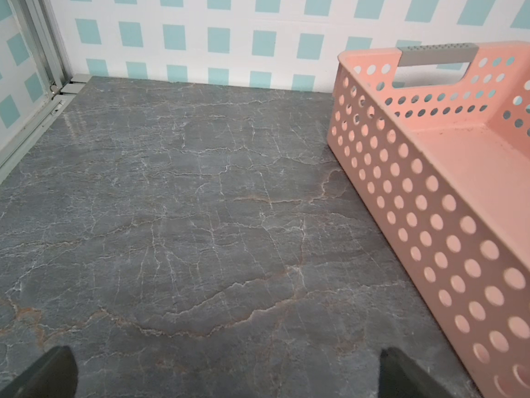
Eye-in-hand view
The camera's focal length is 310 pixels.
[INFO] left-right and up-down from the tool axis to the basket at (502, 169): right by 27.0 centimetres and down by 2.9 centimetres
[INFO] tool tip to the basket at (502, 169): 34.3 centimetres
